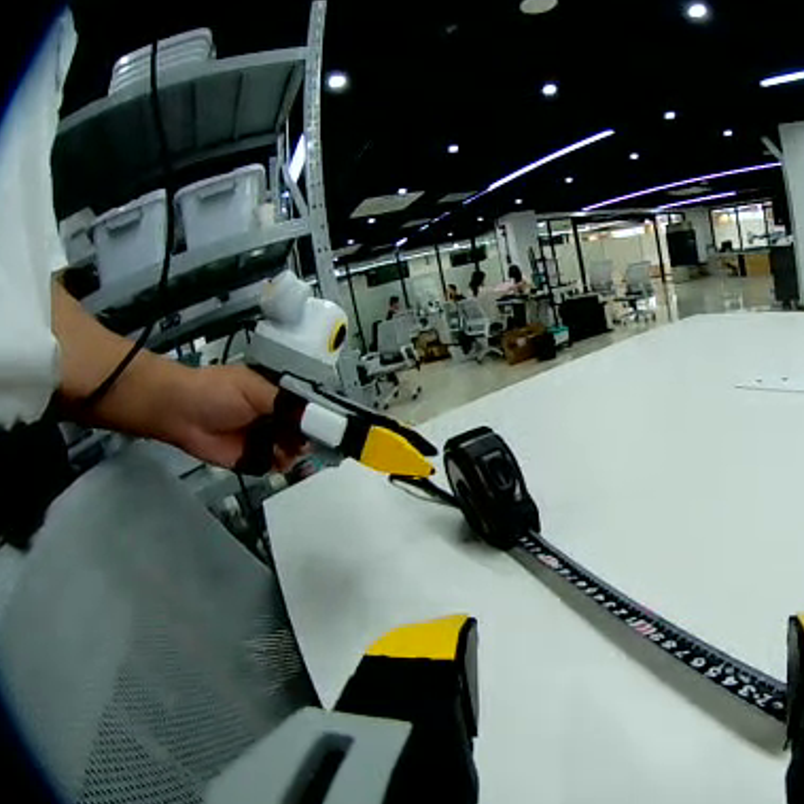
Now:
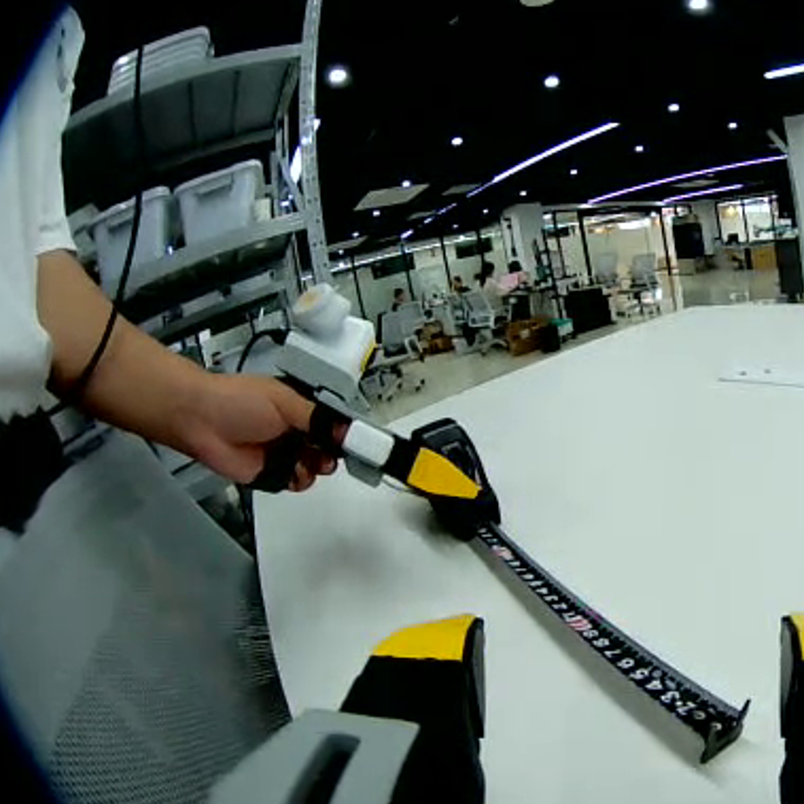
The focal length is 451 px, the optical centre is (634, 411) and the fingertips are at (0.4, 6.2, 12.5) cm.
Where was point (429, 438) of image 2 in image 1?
[467, 446]
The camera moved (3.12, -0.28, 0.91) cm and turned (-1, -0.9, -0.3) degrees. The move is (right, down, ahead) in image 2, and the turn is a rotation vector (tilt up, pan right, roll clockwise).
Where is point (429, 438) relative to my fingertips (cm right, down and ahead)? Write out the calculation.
In image 1: (467, 446)
Lens distortion: too large to triangulate
Estimated depth ≈ 32.1 cm
Right of the camera ≈ -15.8 cm
Down from the camera ≈ 2.1 cm
Offset = (right, down, depth) - fingertips = (-15.8, 2.1, 32.1) - (0.4, 6.2, 12.5) = (-16.2, -4.1, 19.6) cm
Between the fingers? no
